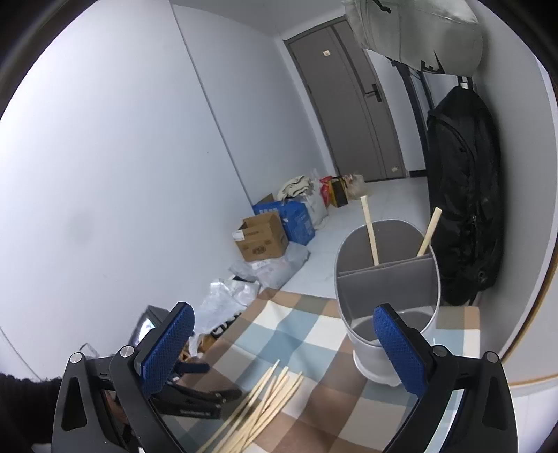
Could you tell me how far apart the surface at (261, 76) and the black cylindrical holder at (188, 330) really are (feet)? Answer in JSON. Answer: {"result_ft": null}
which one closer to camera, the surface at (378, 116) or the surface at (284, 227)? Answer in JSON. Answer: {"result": "surface at (284, 227)"}
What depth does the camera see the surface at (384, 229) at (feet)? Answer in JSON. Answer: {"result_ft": 0.7}
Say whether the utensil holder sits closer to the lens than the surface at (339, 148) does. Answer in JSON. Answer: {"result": true}
